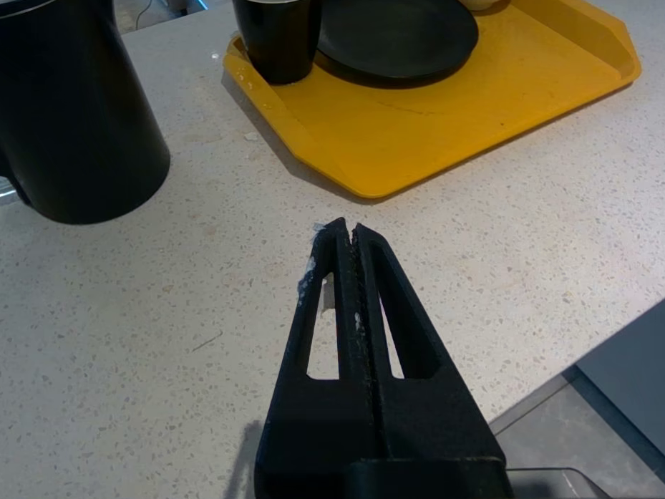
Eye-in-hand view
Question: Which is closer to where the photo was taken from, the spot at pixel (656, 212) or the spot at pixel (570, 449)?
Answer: the spot at pixel (656, 212)

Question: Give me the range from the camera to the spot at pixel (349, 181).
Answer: 0.420 meters

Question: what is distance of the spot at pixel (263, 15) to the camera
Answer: 0.450 meters

